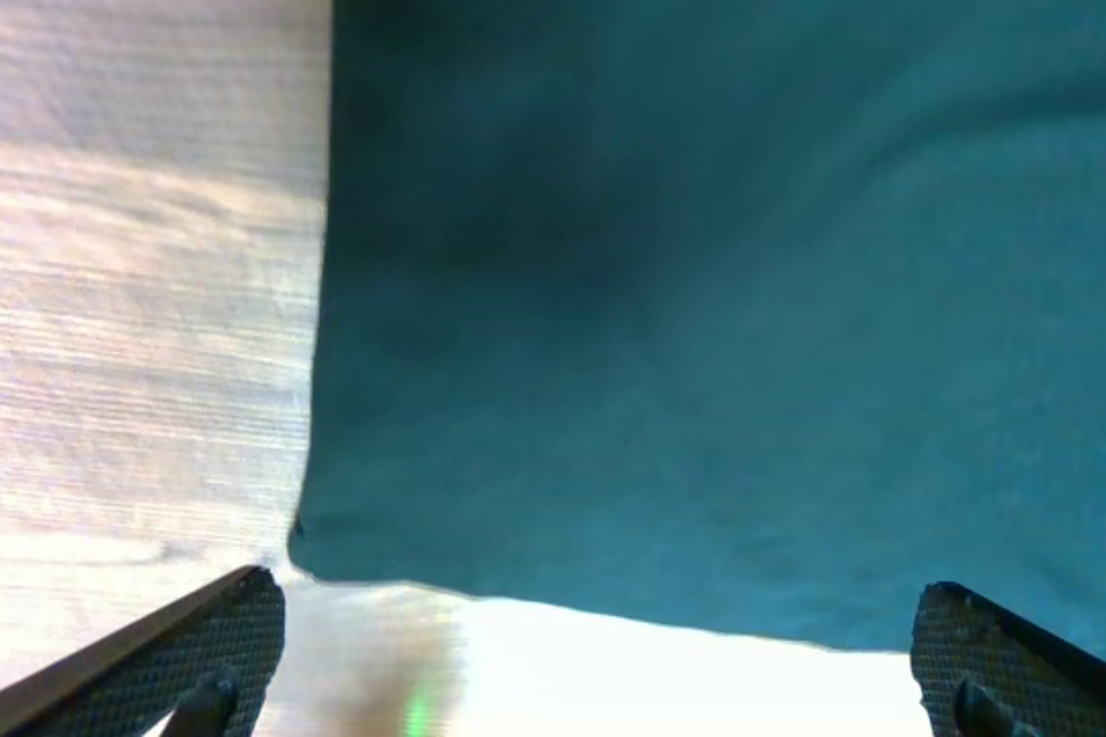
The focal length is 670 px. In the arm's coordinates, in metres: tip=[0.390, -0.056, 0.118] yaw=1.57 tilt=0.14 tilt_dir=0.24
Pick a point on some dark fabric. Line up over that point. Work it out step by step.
Dark fabric: at (789, 330)
Going straight down, the gripper lands at: (587, 253)
Offset right in the picture ≈ 0.065 m
Offset up in the picture ≈ -0.028 m
Picture right, in the arm's axes = (cos(yaw), sin(yaw)) = (cos(1.57), sin(1.57)) = (0.001, 1.000)
Picture up, in the arm's axes = (-sin(yaw), cos(yaw)) = (-1.000, 0.001)
Move = offset right × picture right + offset up × picture up = 0.065 × (0.001, 1.000) + (-0.028) × (-1.000, 0.001) = (0.028, 0.065) m
Goal = tip + move = (0.390, -0.056) + (0.028, 0.065) = (0.418, 0.009) m
Distance to move = √(0.028² + 0.065²) = 0.071 m
Lined up before the move (within 0.02 m)? 0.071 ≥ 0.02, so no
